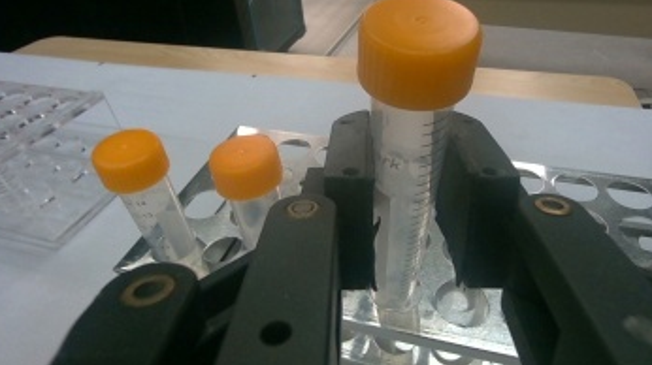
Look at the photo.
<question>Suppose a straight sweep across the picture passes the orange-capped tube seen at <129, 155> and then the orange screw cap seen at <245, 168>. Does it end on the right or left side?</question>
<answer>right</answer>
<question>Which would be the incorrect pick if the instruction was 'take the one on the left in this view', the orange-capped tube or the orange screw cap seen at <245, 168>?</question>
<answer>the orange screw cap</answer>
